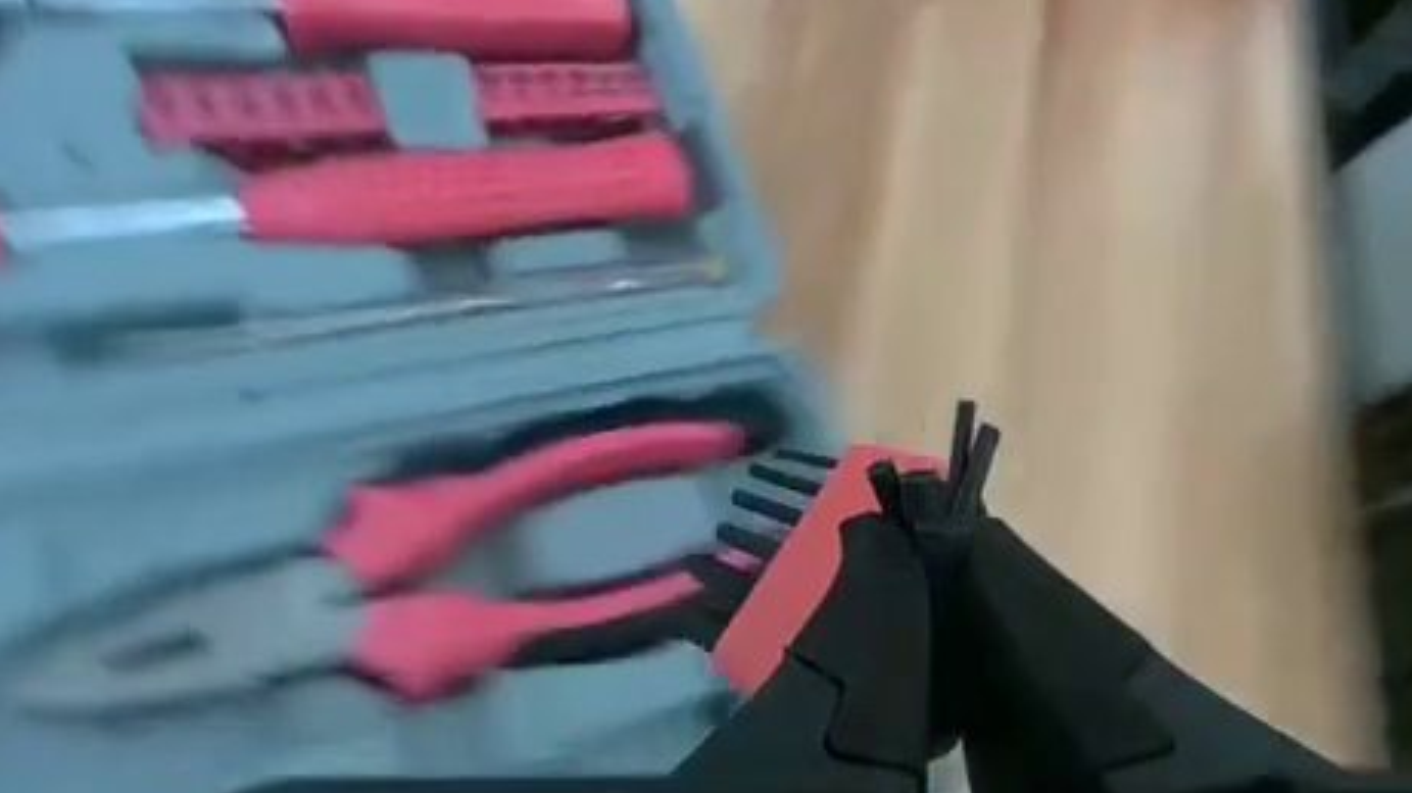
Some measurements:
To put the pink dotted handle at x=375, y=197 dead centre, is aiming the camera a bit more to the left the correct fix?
Yes.
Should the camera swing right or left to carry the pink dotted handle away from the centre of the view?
Right.
